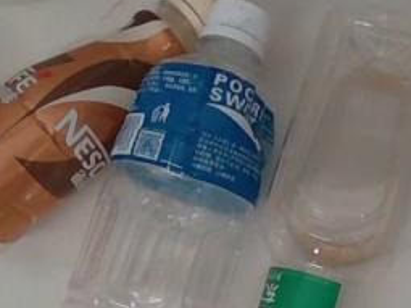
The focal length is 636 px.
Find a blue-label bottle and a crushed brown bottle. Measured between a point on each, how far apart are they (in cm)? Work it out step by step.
Blue-label bottle: pixel (178, 192), depth ~ 26.1 cm
Crushed brown bottle: pixel (38, 152), depth ~ 26.7 cm
Offset across the image ~ 6.3 cm
Depth offset = 26.7 - 26.1 = 0.6 cm
Distance = sqrt(offset across the image**2 + depth offset**2) = sqrt(6.3**2 + 0.6**2) = 6.3 cm
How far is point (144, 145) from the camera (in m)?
0.256
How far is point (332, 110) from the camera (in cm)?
31.4
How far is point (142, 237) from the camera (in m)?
0.303
